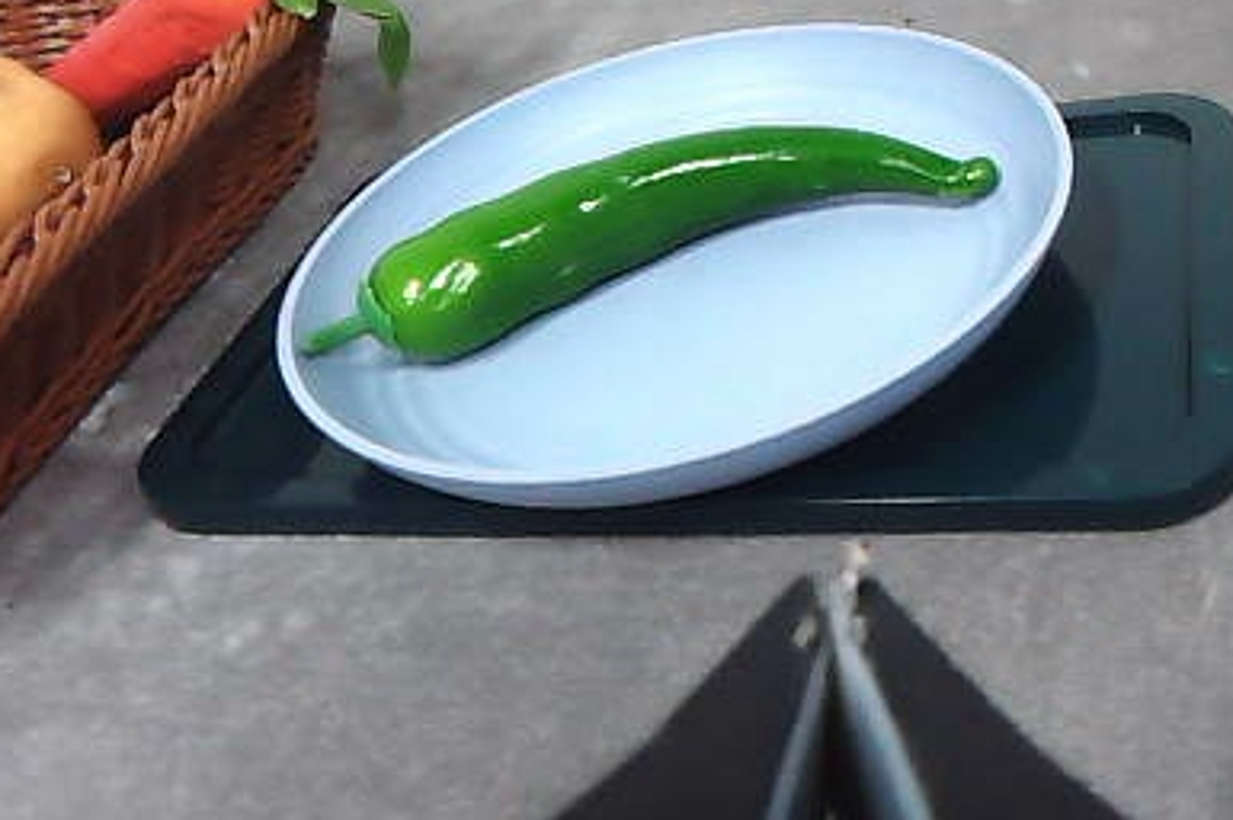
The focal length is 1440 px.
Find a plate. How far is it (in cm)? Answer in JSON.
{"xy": [767, 341], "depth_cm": 34.6}
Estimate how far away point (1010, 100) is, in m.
0.364
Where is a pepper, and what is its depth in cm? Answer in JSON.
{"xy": [526, 251], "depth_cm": 35.4}
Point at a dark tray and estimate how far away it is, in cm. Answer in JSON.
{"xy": [1103, 411], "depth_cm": 31.0}
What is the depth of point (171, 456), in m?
0.356
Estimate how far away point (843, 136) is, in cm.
37.9
